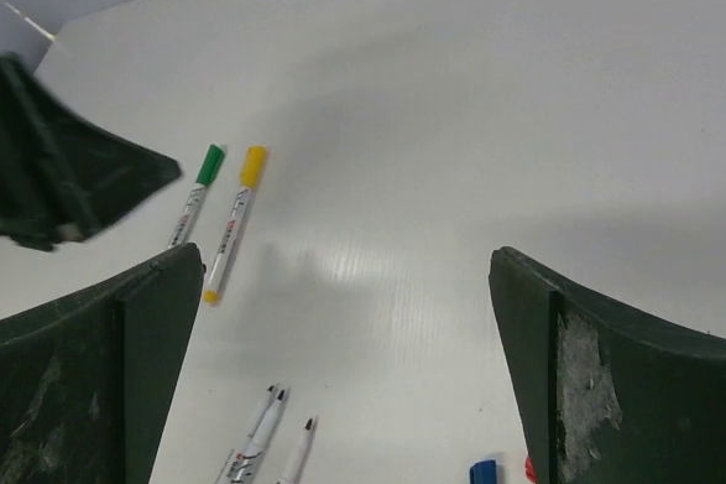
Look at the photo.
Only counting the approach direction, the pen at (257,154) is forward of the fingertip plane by 219 millimeters.
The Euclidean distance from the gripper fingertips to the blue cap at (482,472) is 168 millimeters.
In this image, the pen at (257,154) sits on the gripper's left.
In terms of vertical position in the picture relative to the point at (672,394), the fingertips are further up.
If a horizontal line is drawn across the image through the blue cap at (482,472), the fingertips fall above it.
